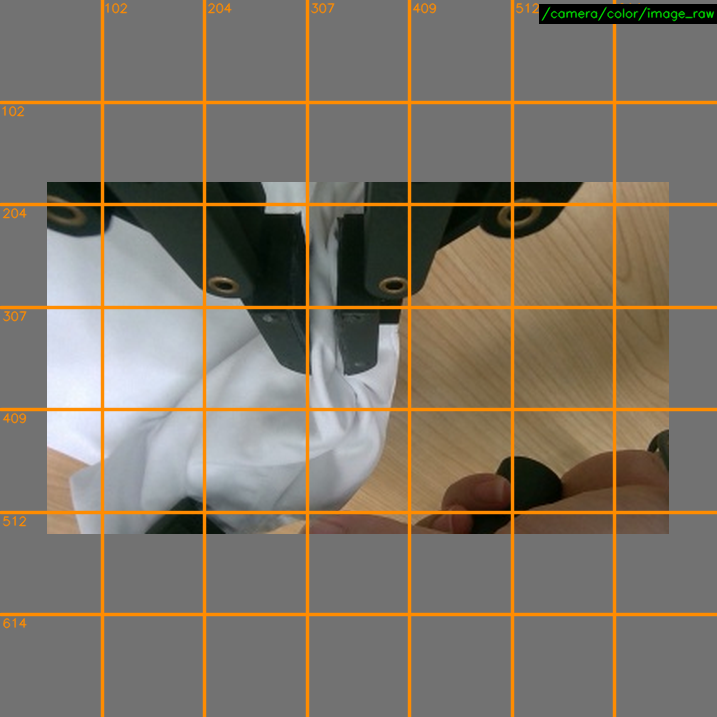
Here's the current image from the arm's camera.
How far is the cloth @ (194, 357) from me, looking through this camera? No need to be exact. 0.15 metres
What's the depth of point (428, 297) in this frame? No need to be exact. 0.16 metres
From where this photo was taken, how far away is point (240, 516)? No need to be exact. 0.14 metres
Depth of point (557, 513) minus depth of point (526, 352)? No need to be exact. -0.08 metres
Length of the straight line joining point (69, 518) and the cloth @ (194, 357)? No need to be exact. 0.15 metres
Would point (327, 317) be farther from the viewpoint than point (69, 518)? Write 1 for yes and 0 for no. 0
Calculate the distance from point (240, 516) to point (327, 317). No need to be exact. 0.10 metres
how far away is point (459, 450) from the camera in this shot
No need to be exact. 0.22 metres
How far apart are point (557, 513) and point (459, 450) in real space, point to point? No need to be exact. 0.11 metres
